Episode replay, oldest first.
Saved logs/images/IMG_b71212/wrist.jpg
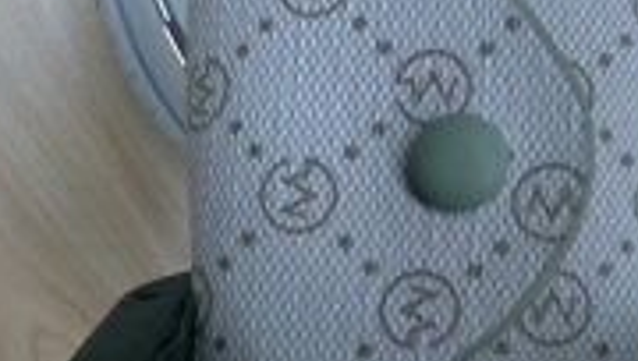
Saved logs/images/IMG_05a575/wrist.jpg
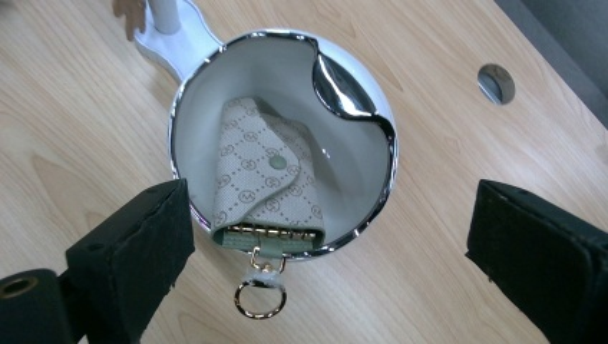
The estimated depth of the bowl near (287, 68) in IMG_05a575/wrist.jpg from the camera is 188 millimetres.
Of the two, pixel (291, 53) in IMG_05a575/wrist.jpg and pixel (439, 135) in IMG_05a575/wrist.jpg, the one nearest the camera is pixel (291, 53) in IMG_05a575/wrist.jpg.
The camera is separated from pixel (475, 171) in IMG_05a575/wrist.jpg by 309 millimetres.
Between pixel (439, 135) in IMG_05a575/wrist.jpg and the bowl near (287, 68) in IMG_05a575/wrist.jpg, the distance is 189 millimetres.
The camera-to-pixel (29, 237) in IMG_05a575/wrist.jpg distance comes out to 210 millimetres.
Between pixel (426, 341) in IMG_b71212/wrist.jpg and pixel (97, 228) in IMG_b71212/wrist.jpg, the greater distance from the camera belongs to pixel (97, 228) in IMG_b71212/wrist.jpg.
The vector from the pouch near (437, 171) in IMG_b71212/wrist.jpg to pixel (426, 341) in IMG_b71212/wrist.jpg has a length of 18 millimetres.
